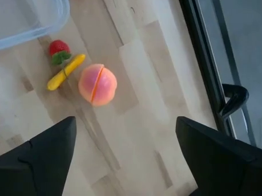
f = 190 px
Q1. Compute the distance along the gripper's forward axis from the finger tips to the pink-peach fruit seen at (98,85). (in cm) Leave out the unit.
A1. 12.7

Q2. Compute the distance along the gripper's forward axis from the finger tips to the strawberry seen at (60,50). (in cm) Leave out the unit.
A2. 14.5

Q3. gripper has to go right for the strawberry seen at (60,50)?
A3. No.

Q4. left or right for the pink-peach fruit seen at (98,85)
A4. left

